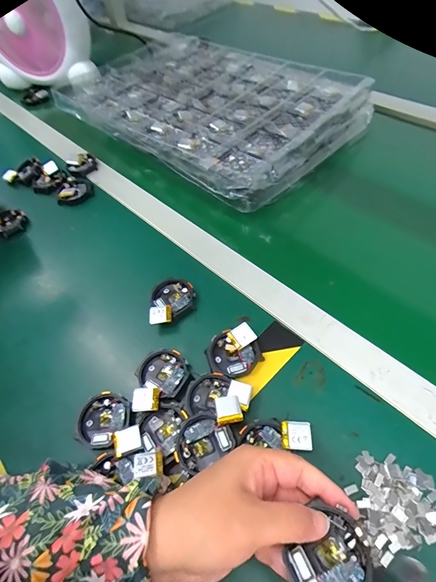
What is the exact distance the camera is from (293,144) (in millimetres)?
431

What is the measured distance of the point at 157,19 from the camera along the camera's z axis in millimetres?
1025

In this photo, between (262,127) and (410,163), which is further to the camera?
(410,163)

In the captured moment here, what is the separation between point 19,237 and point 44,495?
414 mm

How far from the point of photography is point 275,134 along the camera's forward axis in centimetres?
48.2

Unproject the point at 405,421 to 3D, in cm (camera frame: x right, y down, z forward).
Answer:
(16.2, 11.3, 28.5)

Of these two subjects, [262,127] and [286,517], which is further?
[262,127]

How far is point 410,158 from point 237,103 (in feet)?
1.09

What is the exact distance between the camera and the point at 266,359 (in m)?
0.33

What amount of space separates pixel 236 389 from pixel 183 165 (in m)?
0.33

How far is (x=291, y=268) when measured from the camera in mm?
574

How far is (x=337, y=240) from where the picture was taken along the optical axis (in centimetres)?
60.1

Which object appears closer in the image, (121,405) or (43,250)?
(121,405)

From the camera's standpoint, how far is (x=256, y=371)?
0.32 metres

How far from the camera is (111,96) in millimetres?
615

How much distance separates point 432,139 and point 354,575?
67.2 cm

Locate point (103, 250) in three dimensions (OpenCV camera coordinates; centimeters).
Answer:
(-22.9, -8.1, 65.9)

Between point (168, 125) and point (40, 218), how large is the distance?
255 millimetres

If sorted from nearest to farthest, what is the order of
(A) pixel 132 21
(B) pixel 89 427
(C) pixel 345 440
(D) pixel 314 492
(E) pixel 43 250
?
1. (D) pixel 314 492
2. (C) pixel 345 440
3. (B) pixel 89 427
4. (E) pixel 43 250
5. (A) pixel 132 21

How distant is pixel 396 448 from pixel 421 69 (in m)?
0.96

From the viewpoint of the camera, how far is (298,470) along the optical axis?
220 millimetres

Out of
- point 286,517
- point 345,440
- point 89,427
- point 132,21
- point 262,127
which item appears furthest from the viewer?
point 132,21

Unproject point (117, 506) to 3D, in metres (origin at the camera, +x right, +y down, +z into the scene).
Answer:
(-0.063, 0.135, 0.206)
